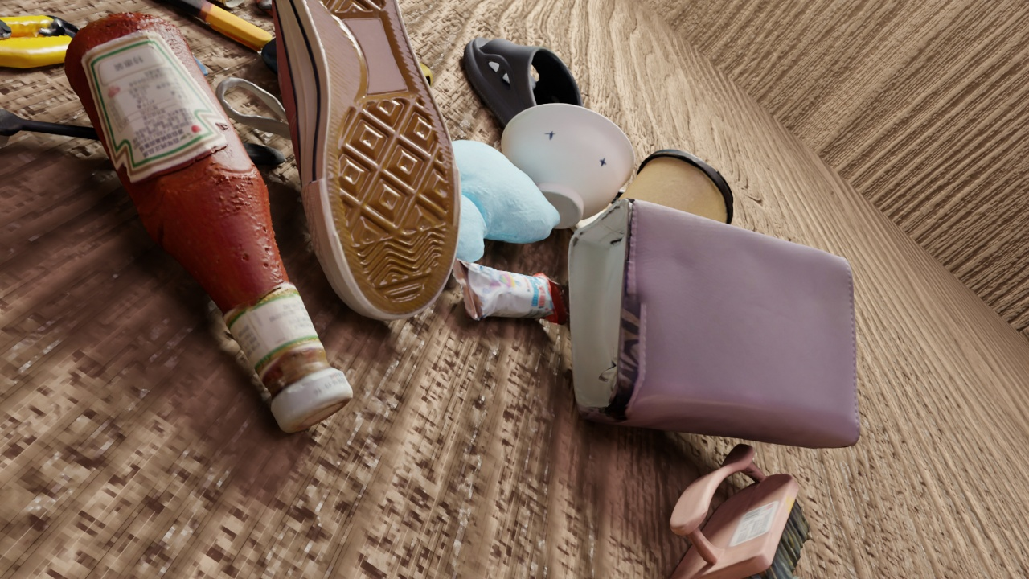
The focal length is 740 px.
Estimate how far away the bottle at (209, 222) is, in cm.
33.9
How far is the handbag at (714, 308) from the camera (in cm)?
51.9
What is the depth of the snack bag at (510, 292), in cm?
50.4
